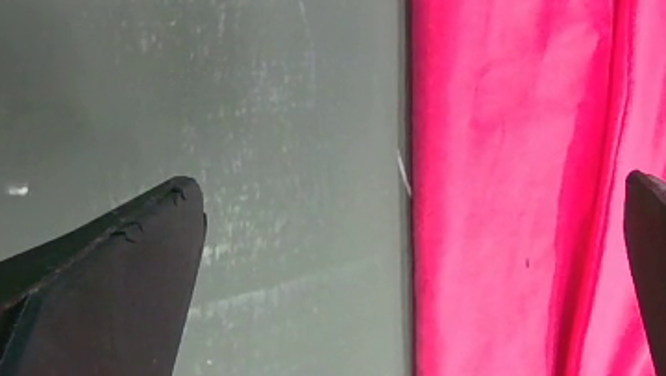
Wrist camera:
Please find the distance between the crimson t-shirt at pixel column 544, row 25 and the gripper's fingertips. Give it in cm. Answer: 12.8 centimeters
